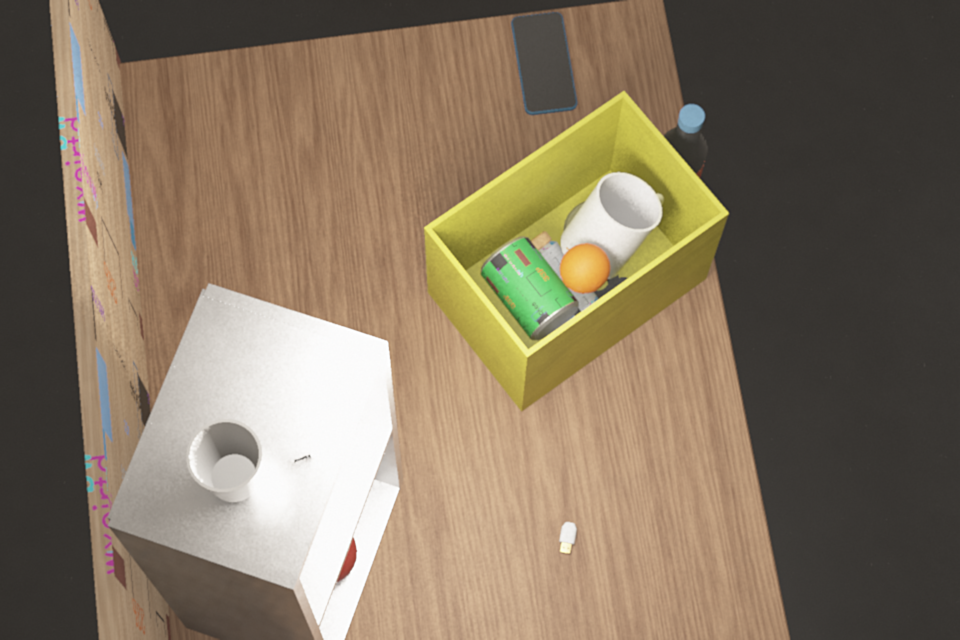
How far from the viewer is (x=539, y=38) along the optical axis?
255.2 centimetres

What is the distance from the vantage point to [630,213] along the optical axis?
235.5cm

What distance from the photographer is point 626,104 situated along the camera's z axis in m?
2.295

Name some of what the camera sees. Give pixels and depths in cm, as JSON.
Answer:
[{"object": "plug", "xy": [567, 537], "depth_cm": 232.1}, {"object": "can", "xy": [529, 288], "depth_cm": 226.2}]

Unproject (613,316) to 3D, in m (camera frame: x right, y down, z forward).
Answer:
(0.161, -0.004, 2.287)

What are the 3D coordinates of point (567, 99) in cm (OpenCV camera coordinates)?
(11.7, -29.4, 252.2)

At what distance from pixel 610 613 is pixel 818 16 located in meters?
1.392

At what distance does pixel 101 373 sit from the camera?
6.583ft

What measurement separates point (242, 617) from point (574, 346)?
1.728ft

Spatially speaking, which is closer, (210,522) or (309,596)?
(210,522)

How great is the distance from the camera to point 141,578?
210.1 centimetres

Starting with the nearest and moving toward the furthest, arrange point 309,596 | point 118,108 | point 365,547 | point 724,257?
point 309,596
point 365,547
point 118,108
point 724,257

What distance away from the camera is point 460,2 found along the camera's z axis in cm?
328.9

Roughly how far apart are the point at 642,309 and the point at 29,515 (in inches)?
45.29

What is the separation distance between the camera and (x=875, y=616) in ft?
9.633

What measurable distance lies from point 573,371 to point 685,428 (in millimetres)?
158

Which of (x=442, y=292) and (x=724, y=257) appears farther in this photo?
(x=724, y=257)

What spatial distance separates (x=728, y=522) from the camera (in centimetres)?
233.9
